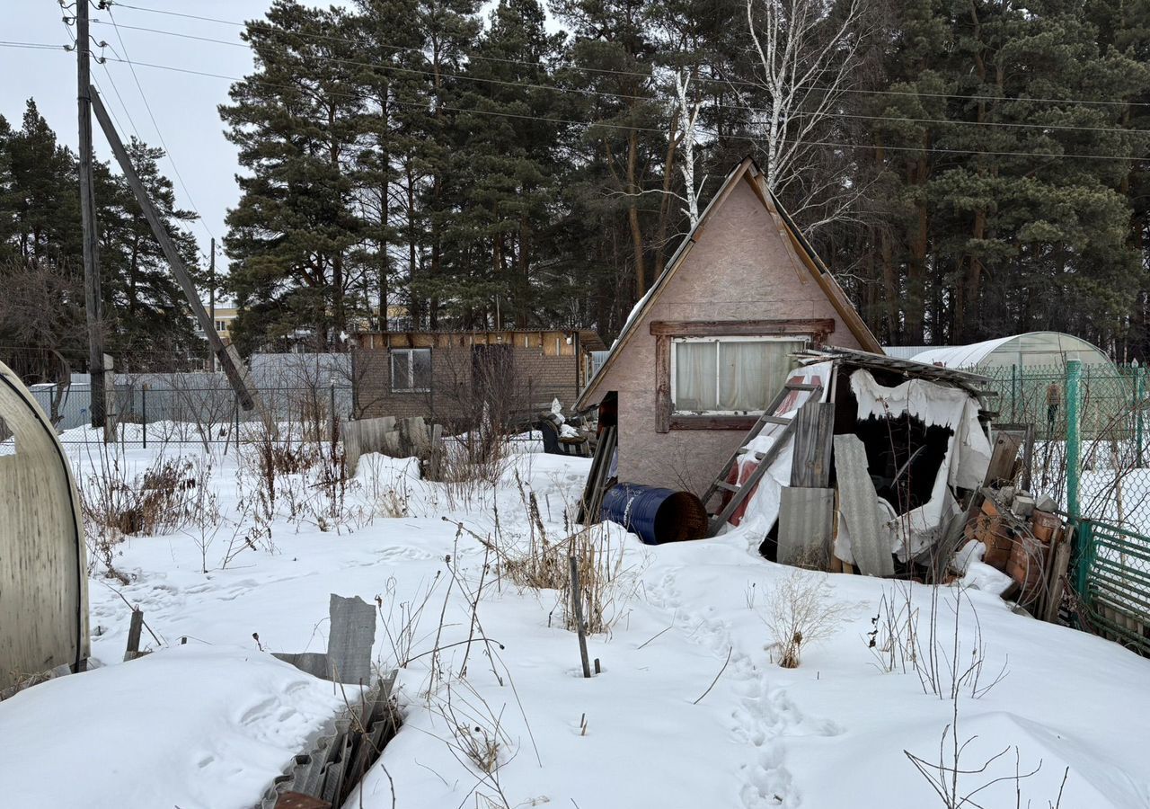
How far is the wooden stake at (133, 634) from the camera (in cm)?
342.0
